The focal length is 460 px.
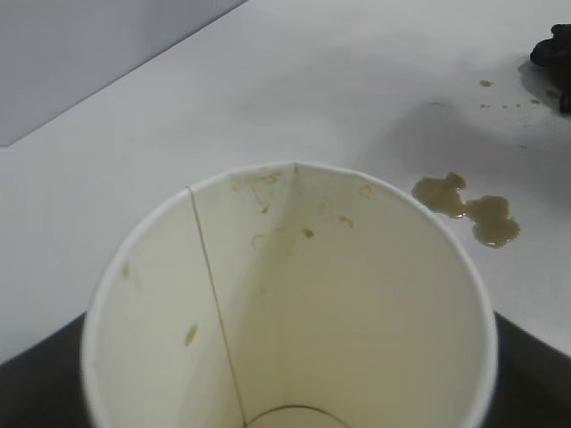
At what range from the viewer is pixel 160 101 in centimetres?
32.6

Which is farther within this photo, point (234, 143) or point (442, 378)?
point (234, 143)

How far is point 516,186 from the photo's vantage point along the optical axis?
0.277 metres

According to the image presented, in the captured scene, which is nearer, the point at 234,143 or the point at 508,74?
the point at 234,143

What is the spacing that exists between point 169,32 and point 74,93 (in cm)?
8.5

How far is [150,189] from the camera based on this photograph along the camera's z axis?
27.9 cm

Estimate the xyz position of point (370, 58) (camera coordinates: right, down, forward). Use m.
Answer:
(0.062, -0.111, 0.357)

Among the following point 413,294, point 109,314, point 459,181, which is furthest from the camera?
point 459,181

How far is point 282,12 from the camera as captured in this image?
0.393 meters

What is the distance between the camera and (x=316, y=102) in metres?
0.326

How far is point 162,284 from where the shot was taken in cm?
10.4

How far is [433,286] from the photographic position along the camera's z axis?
10.3 centimetres

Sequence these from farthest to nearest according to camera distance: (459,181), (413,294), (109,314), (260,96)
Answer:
(260,96) → (459,181) → (413,294) → (109,314)

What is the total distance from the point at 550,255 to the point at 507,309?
0.044m

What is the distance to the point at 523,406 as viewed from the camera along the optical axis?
7.1cm

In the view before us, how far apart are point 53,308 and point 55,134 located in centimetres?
12.8

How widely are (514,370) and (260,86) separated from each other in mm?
289

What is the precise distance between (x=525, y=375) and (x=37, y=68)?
31.1cm

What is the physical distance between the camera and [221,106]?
32.3cm

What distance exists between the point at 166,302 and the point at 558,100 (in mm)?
319

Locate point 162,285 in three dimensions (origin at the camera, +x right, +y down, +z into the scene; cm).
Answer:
(-2.9, 1.9, 10.4)

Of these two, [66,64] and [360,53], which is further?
[360,53]

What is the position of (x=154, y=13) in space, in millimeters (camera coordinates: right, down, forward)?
(-98, -135, 333)
